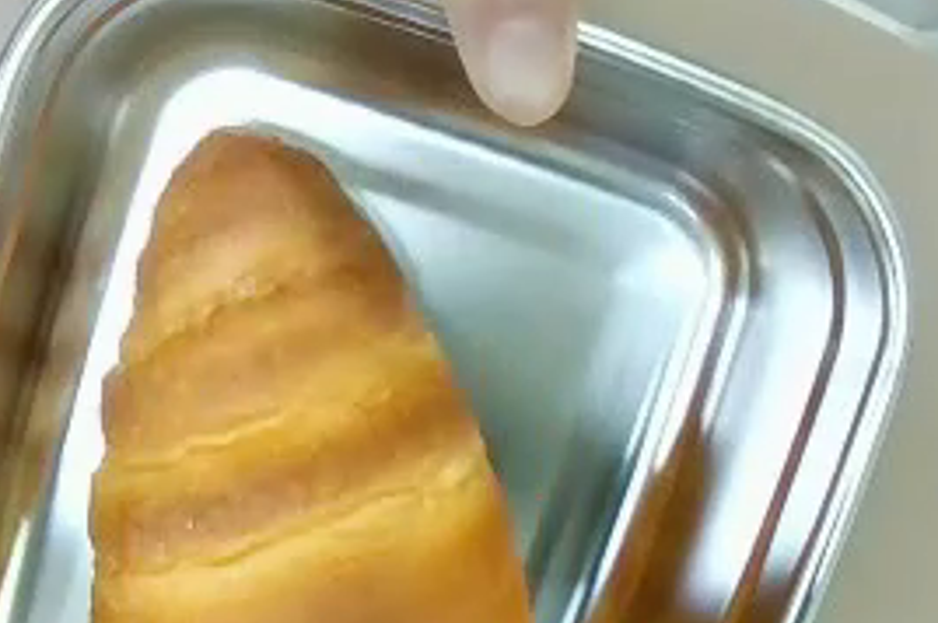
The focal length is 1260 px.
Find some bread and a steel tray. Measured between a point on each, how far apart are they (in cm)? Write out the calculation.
Bread: at (306, 572), depth ≈ 17.5 cm
Steel tray: at (656, 281), depth ≈ 21.3 cm
Offset in the image plane ≈ 7.6 cm
Depth offset = 21.3 − 17.5 = 3.8 cm
Total distance = √(offset in the image plane² + depth offset²) = √(7.6² + 3.8²) = 8.5 cm
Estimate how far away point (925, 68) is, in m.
0.207
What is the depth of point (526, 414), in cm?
21.9
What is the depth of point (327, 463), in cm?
17.7
